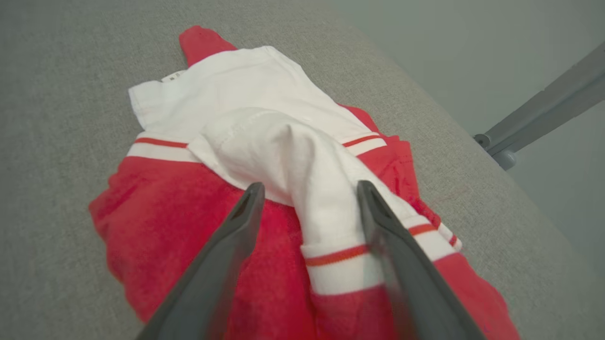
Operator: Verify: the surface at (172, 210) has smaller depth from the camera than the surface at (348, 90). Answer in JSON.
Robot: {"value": true}
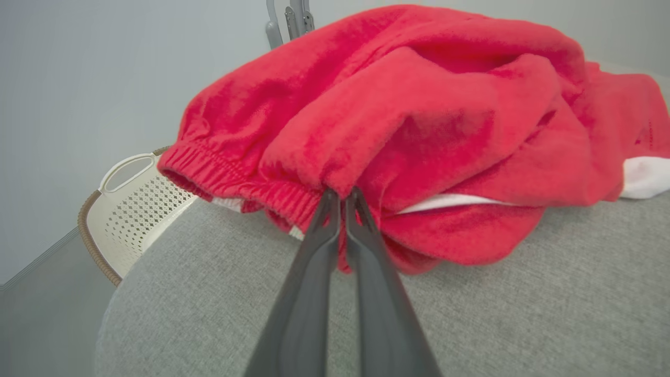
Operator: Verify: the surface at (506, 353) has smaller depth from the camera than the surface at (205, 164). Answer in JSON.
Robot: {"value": true}
